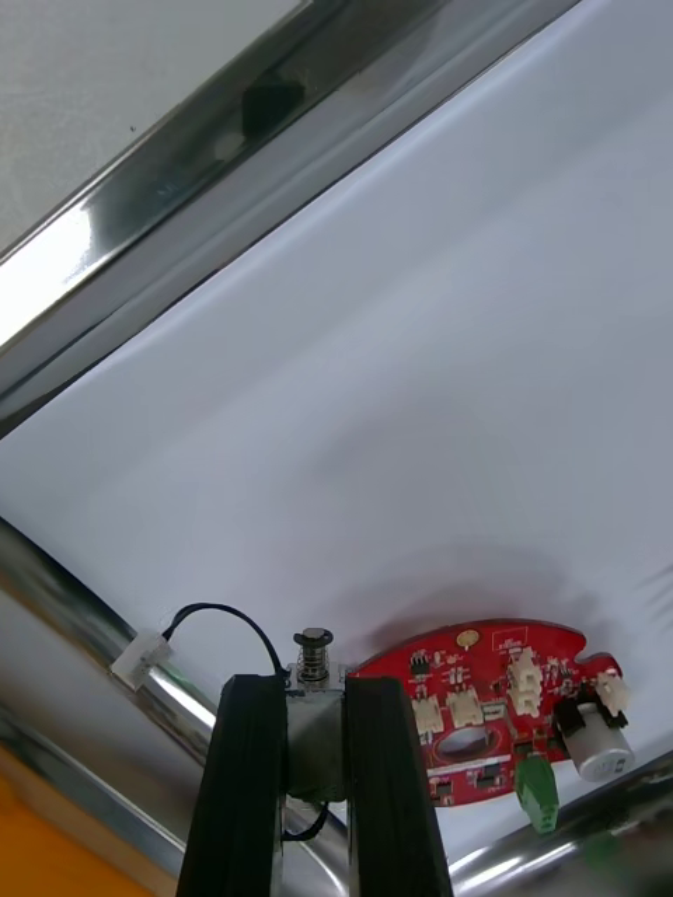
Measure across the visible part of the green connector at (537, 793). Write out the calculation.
Physical span: about 1.3 cm
Edge pixels: (518, 797), (556, 791)
Apparent span = sqrt((556 - 518)^2 + (797 - 791)^2) = 38 px
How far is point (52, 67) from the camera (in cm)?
10.7
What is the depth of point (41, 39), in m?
0.105
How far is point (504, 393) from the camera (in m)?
0.134
